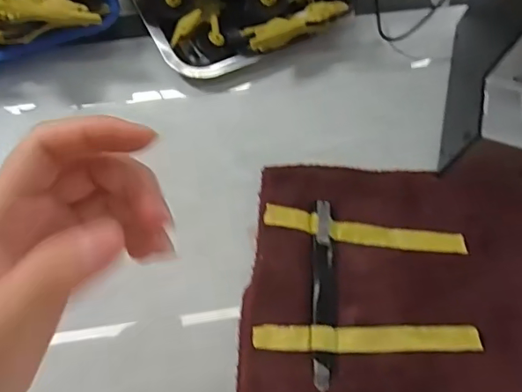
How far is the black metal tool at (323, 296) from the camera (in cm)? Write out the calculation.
Opposite edges: (324, 201), (324, 391)
True size parallel to the image plane ≈ 14.4 cm
Apparent size = 391 - 201 = 190 px
Focal length ≈ 500 px
Depth = focal length · true size / apparent size = 500 · 14.4 / 190 = 37.9 cm
